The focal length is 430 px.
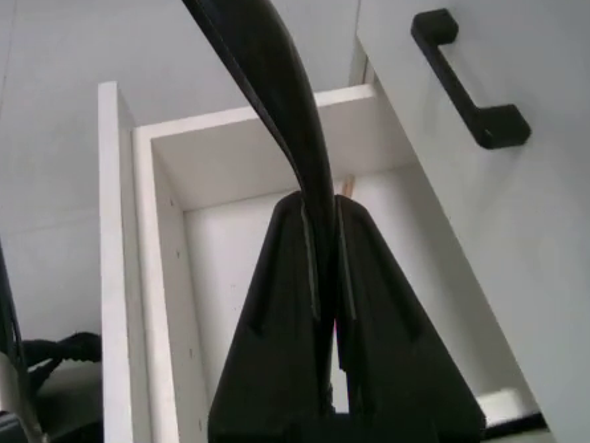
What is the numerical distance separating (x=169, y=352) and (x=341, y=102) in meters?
0.29

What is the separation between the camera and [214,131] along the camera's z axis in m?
0.43

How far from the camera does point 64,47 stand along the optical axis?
4.078 feet

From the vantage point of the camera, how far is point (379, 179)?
0.55m

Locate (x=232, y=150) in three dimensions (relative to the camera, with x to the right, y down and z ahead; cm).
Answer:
(-6.7, -7.6, 46.2)

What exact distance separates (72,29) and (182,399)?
52.26 inches

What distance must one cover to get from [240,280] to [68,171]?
0.73 metres

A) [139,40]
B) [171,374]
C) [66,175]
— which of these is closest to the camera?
[171,374]

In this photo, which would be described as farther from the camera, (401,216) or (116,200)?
(401,216)

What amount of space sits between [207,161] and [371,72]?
7.56 inches

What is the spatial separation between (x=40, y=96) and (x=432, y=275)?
1.14 m

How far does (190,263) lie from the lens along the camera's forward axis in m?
0.50

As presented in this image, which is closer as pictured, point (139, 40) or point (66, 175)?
point (66, 175)

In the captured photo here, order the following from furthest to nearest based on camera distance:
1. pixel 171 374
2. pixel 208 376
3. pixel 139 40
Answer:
pixel 139 40 > pixel 208 376 > pixel 171 374

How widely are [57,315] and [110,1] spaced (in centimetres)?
100.3

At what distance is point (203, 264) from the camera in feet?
1.63

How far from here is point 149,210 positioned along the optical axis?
372 mm

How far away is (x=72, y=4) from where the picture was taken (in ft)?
4.42

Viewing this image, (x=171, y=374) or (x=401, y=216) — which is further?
(x=401, y=216)

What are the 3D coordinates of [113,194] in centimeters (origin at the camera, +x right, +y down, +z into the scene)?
(-14.2, -2.1, 33.6)

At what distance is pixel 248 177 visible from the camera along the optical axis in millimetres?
504

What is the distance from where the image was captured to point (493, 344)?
0.44m

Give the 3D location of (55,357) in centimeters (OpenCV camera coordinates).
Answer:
(-33.4, 18.9, 59.5)
